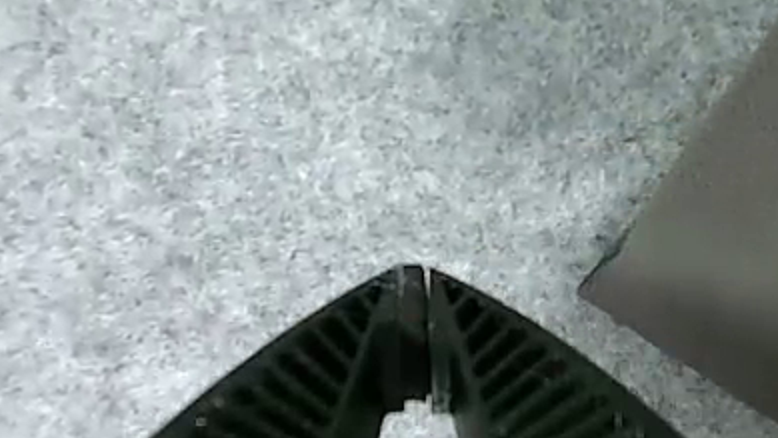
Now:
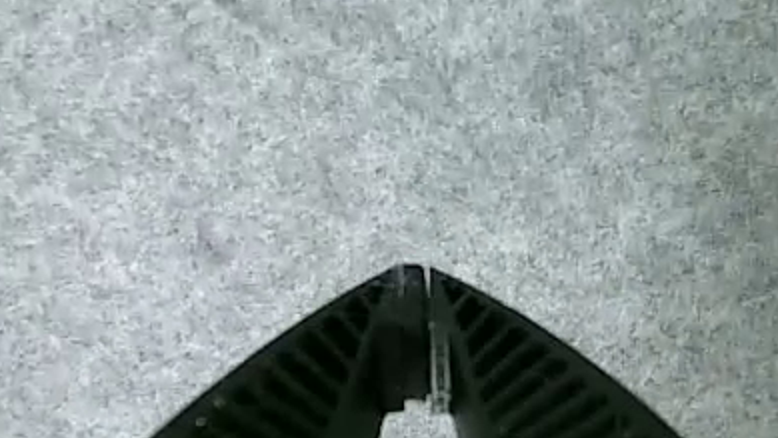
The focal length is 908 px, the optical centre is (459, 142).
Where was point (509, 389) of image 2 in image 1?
on the gripper
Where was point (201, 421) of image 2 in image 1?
on the gripper
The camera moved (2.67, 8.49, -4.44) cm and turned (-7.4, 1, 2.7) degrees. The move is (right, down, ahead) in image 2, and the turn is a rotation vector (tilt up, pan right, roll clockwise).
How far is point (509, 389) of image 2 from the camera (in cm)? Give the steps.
In image 1: it moves with the camera, so can't triangulate
Depth by eye ~ 10.4 cm
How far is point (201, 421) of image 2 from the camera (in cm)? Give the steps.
In image 1: it moves with the camera, so can't triangulate
Depth by eye ~ 9.7 cm
